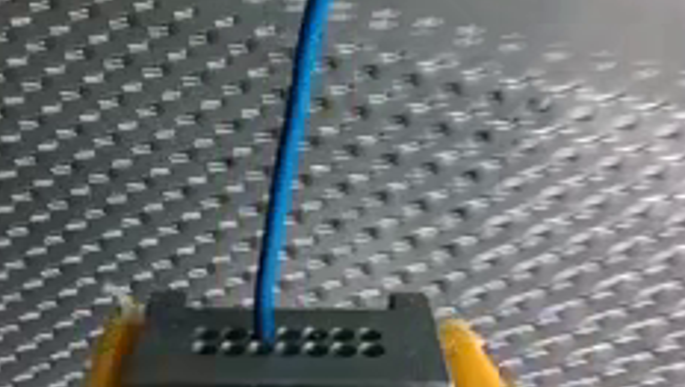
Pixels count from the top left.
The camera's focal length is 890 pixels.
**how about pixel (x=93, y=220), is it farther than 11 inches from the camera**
yep

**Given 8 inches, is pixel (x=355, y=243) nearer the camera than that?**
nope

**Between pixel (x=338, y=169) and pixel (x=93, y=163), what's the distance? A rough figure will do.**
about 5 inches

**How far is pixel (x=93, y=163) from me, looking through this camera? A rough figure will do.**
about 18 inches

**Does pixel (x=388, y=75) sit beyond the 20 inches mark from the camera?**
nope

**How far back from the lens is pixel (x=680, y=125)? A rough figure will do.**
about 16 inches

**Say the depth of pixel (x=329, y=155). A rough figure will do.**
about 17 inches

